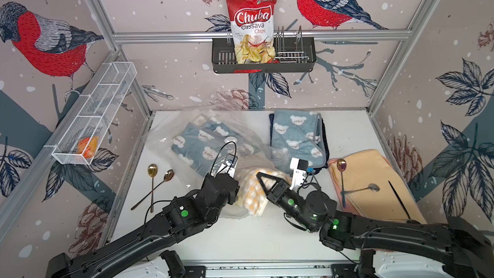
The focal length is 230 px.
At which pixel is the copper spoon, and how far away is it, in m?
(169, 174), 0.981 m
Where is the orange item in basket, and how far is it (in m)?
(88, 146), 0.676 m
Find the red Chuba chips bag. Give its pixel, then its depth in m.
(251, 16), 0.831 m
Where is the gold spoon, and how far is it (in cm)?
(152, 169), 99.5 cm
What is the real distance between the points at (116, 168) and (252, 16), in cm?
83.8
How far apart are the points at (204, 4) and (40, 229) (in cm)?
88.1
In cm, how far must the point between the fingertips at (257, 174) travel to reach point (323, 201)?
21.0
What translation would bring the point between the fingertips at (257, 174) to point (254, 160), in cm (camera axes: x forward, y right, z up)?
26.1, -0.2, 0.6
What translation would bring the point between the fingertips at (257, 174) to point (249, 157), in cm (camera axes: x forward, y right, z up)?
26.9, -2.1, 1.8
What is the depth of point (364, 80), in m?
1.18
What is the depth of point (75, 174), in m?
0.77
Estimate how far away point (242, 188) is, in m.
0.69
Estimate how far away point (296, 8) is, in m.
0.91
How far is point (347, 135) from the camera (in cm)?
113.0
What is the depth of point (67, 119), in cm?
71.1
